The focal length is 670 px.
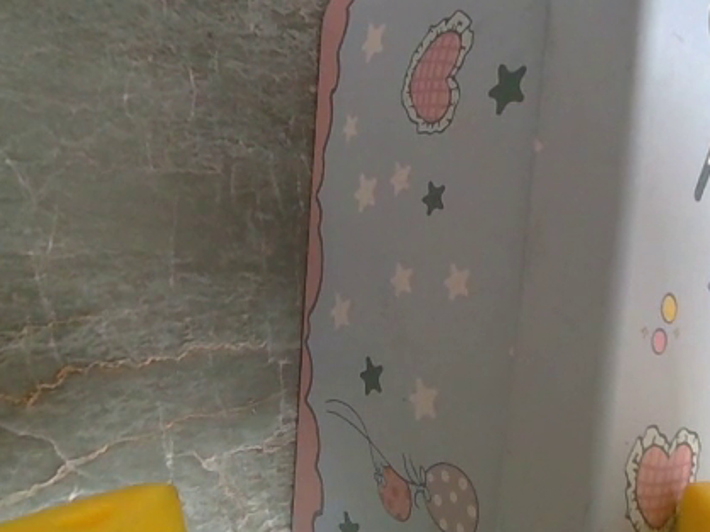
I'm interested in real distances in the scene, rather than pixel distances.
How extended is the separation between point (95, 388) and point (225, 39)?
6.4cm

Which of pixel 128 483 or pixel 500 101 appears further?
pixel 128 483

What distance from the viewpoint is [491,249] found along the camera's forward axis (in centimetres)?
9.0

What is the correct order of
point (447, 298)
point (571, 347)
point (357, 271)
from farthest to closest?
point (357, 271)
point (447, 298)
point (571, 347)

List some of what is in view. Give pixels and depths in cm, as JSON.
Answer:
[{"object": "desk", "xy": [85, 199], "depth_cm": 11.2}]

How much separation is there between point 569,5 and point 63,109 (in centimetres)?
7.8

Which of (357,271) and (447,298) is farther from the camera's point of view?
(357,271)

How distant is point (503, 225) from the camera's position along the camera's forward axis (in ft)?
0.29

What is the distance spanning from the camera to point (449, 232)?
0.10m

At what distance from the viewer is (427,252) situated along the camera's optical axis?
102mm

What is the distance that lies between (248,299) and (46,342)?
0.04 meters

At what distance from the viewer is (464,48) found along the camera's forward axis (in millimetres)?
95

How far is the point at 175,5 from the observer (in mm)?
116

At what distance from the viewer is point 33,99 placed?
106 mm

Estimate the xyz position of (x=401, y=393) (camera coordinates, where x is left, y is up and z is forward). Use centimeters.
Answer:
(-0.8, -2.1, 10.7)

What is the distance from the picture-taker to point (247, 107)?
0.409 feet

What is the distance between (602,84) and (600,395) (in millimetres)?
36

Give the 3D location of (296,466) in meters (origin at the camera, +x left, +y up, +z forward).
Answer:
(0.012, -0.041, 0.138)
